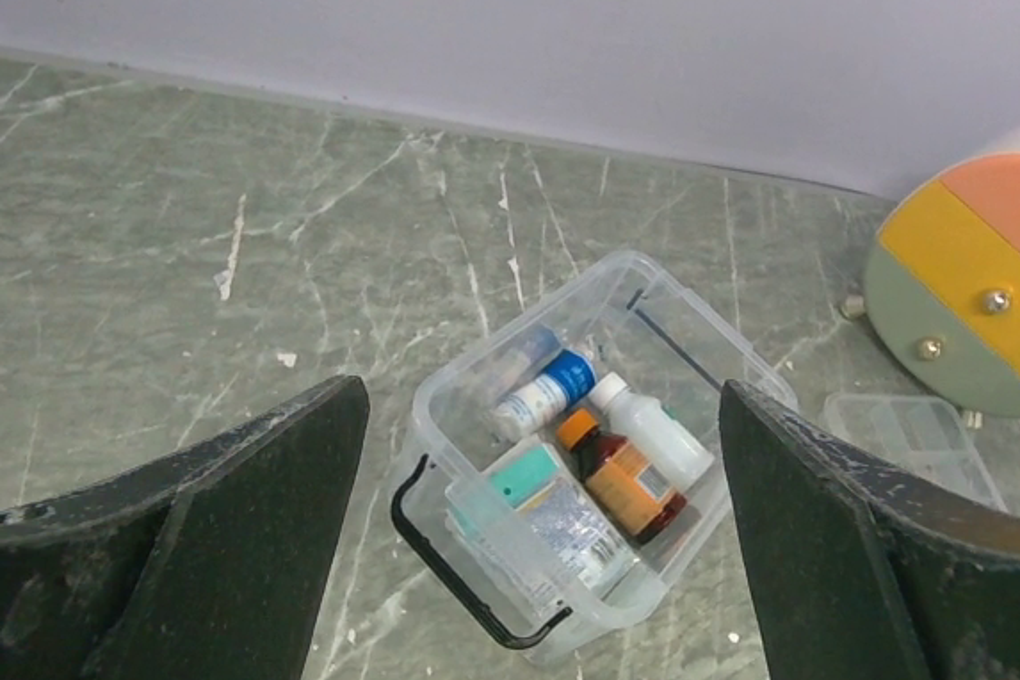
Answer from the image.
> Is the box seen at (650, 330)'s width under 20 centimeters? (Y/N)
Y
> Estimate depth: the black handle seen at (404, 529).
37.2 centimeters
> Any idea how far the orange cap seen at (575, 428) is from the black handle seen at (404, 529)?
15.5 centimeters
